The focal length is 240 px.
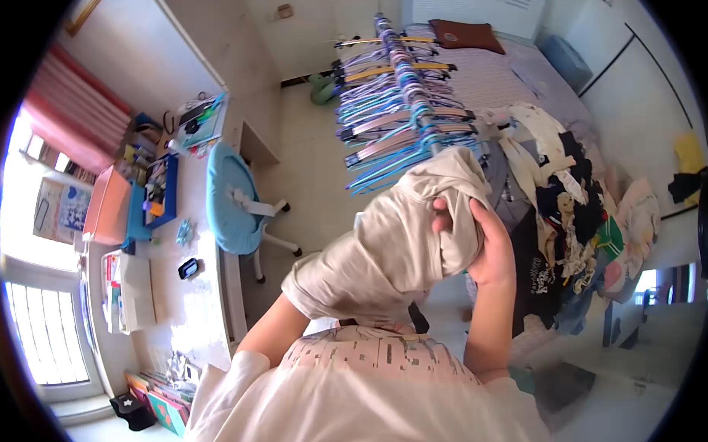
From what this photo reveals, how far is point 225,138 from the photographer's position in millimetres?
799

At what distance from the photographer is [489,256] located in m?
0.249

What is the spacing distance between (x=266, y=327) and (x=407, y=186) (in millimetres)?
295

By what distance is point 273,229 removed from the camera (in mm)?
1445

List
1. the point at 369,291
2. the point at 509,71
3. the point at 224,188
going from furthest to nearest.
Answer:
the point at 509,71 → the point at 224,188 → the point at 369,291

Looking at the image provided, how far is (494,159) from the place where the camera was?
2.551 feet

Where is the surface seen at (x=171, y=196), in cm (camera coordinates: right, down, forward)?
(-76.0, -10.6, 75.7)

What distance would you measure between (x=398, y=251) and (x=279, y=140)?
4.621ft

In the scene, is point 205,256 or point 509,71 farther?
point 509,71

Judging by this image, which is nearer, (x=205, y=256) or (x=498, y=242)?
(x=498, y=242)

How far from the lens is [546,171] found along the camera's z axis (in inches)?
25.45

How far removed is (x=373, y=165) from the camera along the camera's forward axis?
23.91 inches

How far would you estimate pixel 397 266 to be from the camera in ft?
0.941

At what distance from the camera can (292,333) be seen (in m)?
0.324

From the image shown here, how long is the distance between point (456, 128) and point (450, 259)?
0.415 meters

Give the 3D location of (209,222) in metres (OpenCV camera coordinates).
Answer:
(-0.439, 0.003, 0.615)

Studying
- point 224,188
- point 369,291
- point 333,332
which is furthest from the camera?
point 224,188

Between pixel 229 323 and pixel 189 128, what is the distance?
832mm

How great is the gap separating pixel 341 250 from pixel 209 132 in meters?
0.873

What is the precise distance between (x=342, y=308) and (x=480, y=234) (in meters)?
0.222

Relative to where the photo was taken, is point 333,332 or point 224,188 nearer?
point 333,332

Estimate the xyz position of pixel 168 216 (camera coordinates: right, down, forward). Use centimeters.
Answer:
(-76.1, -2.1, 73.9)

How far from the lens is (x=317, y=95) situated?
1.454 m
